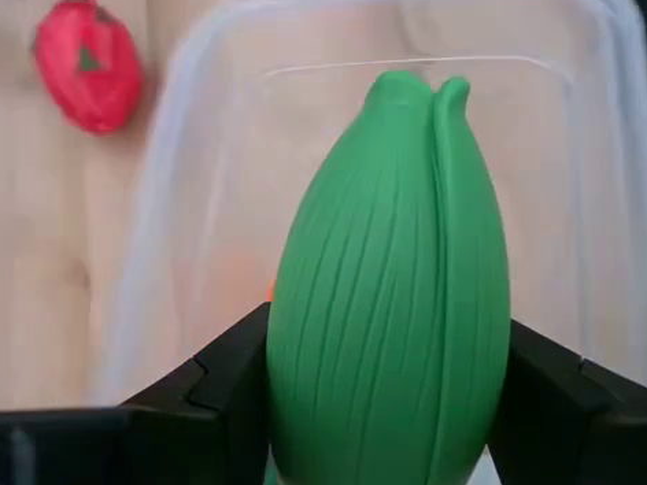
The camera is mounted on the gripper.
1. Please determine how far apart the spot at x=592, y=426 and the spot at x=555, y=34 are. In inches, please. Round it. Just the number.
7
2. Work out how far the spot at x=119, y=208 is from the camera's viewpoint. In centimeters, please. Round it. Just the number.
23
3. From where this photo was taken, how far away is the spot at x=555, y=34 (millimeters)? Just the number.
193
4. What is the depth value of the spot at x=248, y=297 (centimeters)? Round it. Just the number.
20
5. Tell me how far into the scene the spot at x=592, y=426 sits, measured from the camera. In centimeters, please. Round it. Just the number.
6
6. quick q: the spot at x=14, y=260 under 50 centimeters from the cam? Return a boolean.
true
